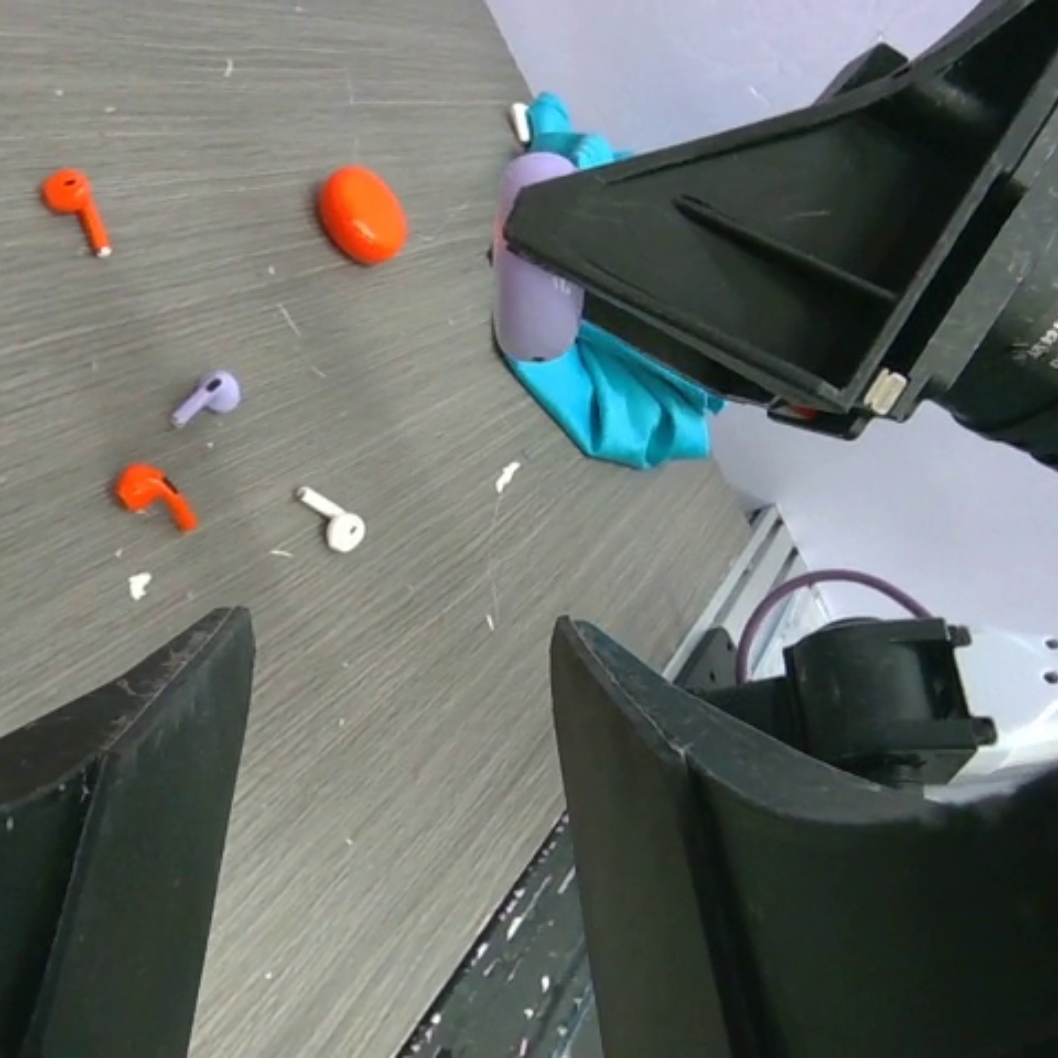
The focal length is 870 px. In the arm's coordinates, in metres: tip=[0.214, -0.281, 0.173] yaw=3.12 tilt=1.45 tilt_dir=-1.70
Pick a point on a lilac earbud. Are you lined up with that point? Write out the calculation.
Lilac earbud: at (217, 395)
Going straight down, the gripper lands at: (30, 787)
Offset right in the image ~ 0.032 m
Offset up in the image ~ 0.152 m
Image right, in the arm's axes = (cos(yaw), sin(yaw)) = (cos(3.12), sin(3.12)) = (-1.000, 0.022)
Image up, in the arm's axes = (-sin(yaw), cos(yaw)) = (-0.022, -1.000)
Move = offset right * image right + offset up * image up = 0.032 * (-1.000, 0.022) + 0.152 * (-0.022, -1.000) = (-0.035, -0.151) m
Target = tip + move = (0.214, -0.281) + (-0.035, -0.151) = (0.179, -0.432) m
Length of the move = sqrt((-0.035)**2 + (-0.151)**2) = 0.155 m
Lined up (within 0.02 m)? 0.155 >= 0.02, so no
